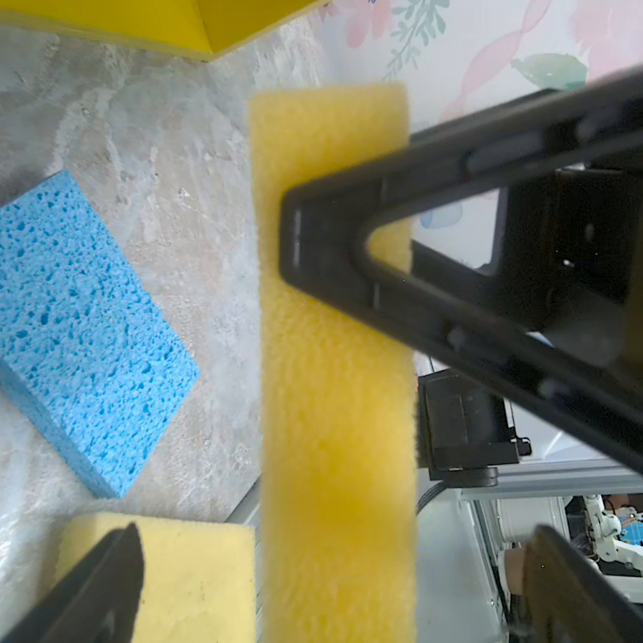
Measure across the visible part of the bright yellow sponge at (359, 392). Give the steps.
True size ≈ 3.0 cm
Edges: (262, 394), (415, 391)
Size in the image = √((415 - 262)² + (394 - 391)²) = 153 px
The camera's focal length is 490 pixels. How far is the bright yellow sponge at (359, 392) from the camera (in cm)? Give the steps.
Distance from the camera = focal length × true size / size in the image = 490 × 3.0 / 153 = 9.6 cm
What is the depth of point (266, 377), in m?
0.098
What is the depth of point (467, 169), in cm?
7.6
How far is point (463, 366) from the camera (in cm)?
8.2
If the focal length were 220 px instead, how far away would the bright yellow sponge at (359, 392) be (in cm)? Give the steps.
Distance from the camera = focal length × true size / size in the image = 220 × 3.0 / 153 = 4.3 cm
